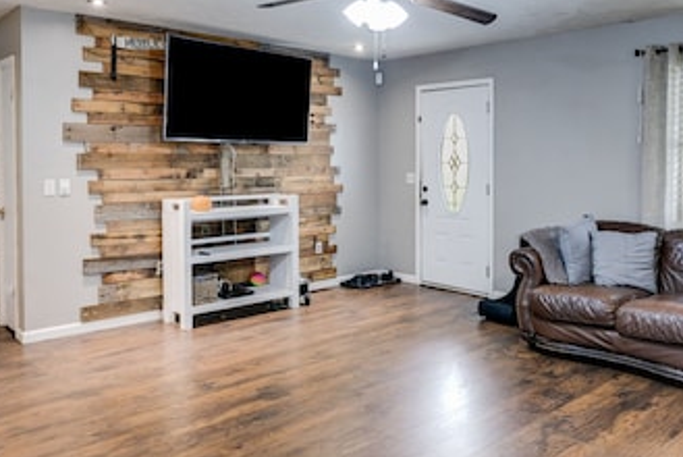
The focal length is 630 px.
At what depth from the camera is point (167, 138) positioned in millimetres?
5225

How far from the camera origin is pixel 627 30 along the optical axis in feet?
15.4

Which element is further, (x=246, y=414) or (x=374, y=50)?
(x=374, y=50)

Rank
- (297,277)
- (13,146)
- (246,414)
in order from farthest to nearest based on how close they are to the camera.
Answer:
1. (297,277)
2. (13,146)
3. (246,414)

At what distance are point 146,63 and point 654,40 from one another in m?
4.06

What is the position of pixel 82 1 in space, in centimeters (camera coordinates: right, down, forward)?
(-178, -159, 444)

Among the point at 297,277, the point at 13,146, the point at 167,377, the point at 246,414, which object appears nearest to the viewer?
the point at 246,414

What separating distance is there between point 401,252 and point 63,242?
332cm

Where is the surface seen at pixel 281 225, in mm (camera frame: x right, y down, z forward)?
(-530, -48, 5891)

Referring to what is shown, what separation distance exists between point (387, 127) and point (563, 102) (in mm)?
2158

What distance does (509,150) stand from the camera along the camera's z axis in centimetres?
569

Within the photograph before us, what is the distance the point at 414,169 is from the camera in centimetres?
659

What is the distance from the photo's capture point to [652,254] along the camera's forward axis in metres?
4.29

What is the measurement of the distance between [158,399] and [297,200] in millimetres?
2655

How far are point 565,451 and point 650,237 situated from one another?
2.09m

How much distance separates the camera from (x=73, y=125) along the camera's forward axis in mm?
4952

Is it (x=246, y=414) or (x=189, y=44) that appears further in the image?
(x=189, y=44)

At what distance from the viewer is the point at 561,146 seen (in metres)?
5.27

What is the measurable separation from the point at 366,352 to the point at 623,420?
1.77 metres

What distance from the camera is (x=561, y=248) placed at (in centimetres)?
461

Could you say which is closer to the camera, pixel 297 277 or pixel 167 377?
pixel 167 377

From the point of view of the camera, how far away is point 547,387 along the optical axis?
3705 mm

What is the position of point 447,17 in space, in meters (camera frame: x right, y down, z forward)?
(0.82, -1.63, 4.67)
